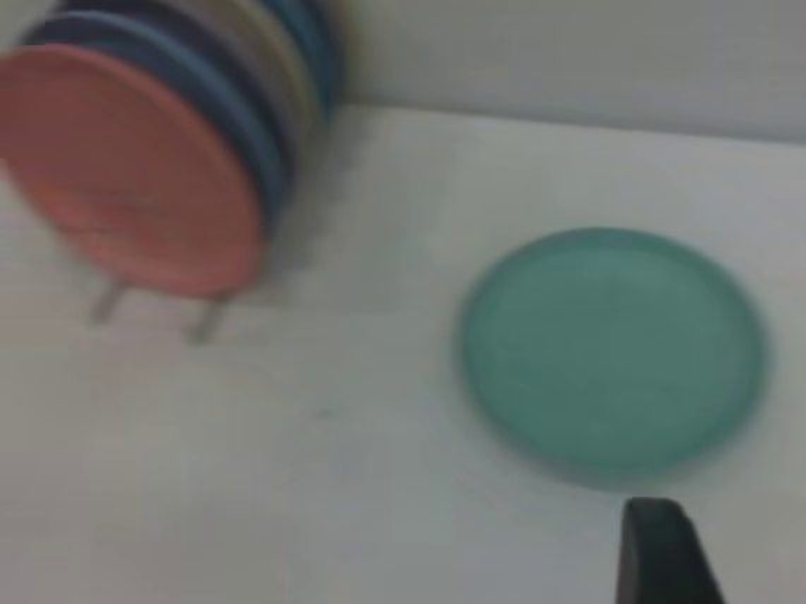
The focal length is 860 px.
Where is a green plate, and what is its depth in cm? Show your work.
Position in the image: (613, 349)
Opposite edges: (462, 352), (765, 352)
Apparent span = 765 - 462 = 303 px
Actual span ≈ 19.8 cm
Depth = focal length · actual span / apparent span = 860 · 19.8 / 303 = 56.2 cm
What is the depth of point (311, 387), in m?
0.59
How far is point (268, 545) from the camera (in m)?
0.52
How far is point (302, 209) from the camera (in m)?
0.71
